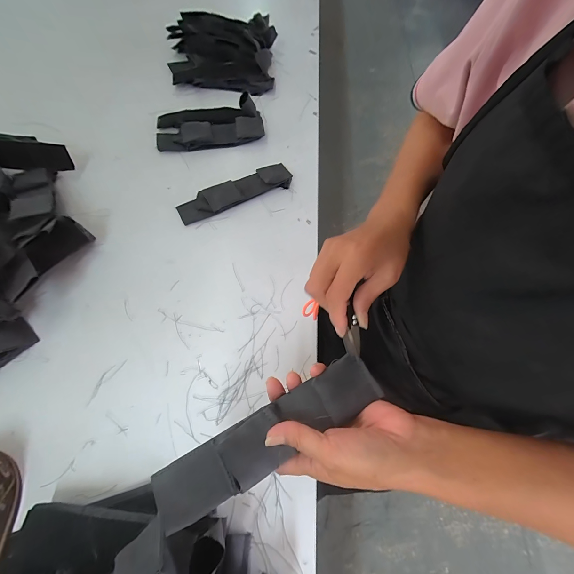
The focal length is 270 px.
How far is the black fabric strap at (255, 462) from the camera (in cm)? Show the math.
Opposite edges: (157, 509), (372, 374)
Actual size ≈ 20.6 cm
Apparent size = √((372 - 157)² + (509 - 374)²) = 254 px
Distance = focal length × actual size / apparent size = 270 × 20.6 / 254 = 21.9 cm
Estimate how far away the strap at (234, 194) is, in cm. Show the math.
Opposite edges: (179, 213), (290, 172)
Actual size ≈ 19.4 cm
Apparent size = √((290 - 179)² + (213 - 172)²) = 118 px
Distance = focal length × actual size / apparent size = 270 × 19.4 / 118 = 44.4 cm
